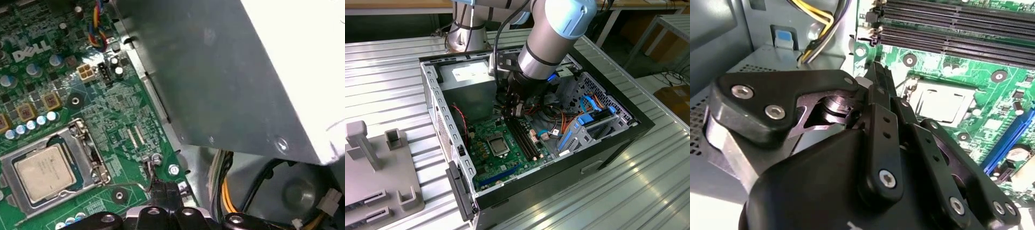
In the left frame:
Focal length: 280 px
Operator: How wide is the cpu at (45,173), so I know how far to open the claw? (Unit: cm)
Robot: ~3.4 centimeters
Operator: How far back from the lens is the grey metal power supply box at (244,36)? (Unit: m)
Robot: ~0.078 meters
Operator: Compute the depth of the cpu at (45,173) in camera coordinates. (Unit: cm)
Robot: ~19.0 centimeters
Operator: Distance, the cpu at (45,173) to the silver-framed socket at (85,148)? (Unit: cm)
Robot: ~3.1 centimeters
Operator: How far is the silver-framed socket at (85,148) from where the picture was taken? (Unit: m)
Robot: ~0.199 meters
